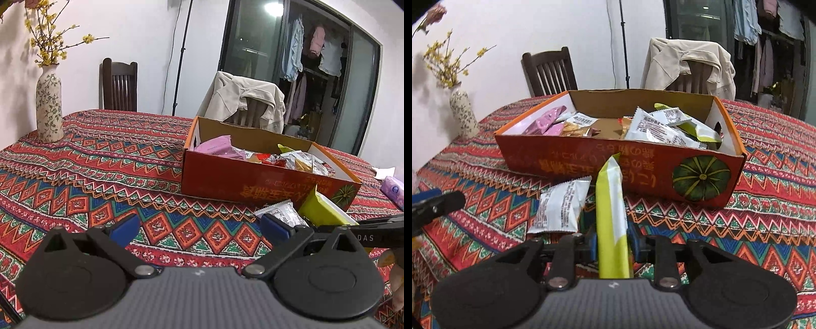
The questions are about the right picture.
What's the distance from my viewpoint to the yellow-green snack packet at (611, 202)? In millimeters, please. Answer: Approximately 131 millimeters.
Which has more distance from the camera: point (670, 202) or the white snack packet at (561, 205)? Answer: I'd go with point (670, 202).
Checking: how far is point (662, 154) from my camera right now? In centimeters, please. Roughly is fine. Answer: Its depth is about 17 centimeters.
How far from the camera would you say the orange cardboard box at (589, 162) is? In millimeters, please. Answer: The orange cardboard box at (589, 162) sits about 204 millimeters away.
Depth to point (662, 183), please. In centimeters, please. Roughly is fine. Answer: Maybe 19 centimeters.
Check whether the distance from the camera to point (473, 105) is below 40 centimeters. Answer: Nope
